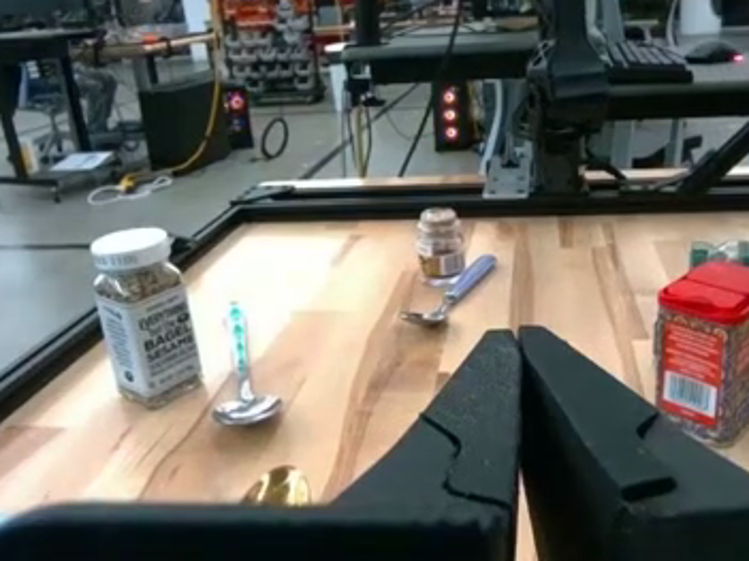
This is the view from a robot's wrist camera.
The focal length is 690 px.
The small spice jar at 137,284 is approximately 5 centimeters in width.
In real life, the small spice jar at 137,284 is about 12 centimeters long.
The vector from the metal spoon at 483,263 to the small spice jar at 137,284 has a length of 30 centimeters.
